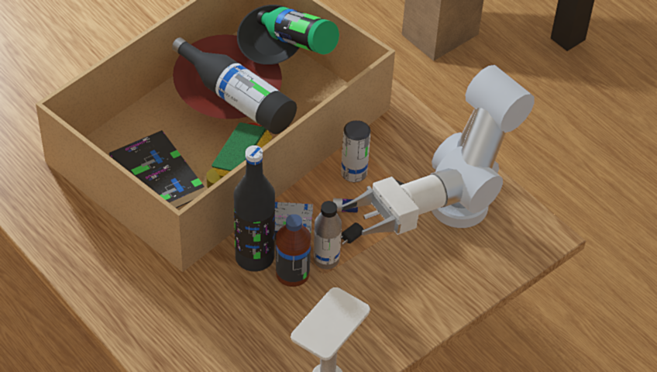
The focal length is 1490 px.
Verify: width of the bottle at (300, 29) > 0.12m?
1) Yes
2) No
2
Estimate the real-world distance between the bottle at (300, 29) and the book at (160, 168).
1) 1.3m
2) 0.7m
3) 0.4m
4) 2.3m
3
